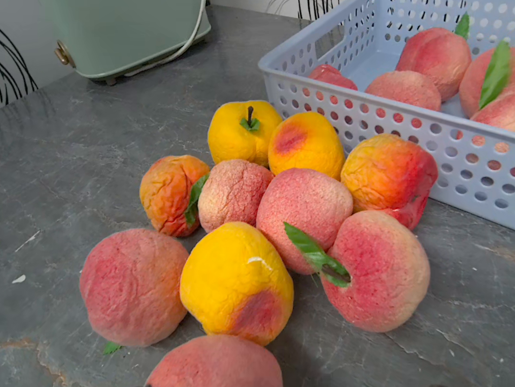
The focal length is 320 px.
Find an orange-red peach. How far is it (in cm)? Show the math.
Position in the image: (378, 249)
Edge pixels: (344, 317), (405, 228)
Apparent span = √((405 - 344)² + (317 - 228)²) = 108 px
Actual span ≈ 6.1 cm
Depth = focal length · actual span / apparent span = 320 · 6.1 / 108 = 18.1 cm
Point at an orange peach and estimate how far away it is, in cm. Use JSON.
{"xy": [307, 199], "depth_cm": 20.7}
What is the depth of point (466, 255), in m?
0.248
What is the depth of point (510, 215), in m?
0.247
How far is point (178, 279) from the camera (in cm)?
21.1
